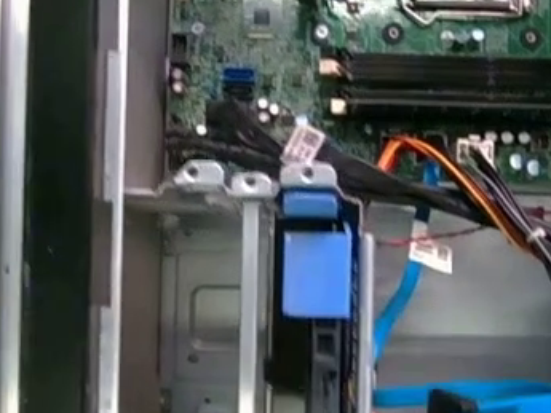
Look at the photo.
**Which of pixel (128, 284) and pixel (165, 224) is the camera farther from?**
pixel (165, 224)

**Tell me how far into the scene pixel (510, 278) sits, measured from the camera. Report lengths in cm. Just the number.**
34.9

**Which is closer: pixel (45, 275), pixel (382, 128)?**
pixel (45, 275)

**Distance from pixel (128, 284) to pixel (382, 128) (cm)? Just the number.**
15.4

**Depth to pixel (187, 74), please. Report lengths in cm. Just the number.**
34.5

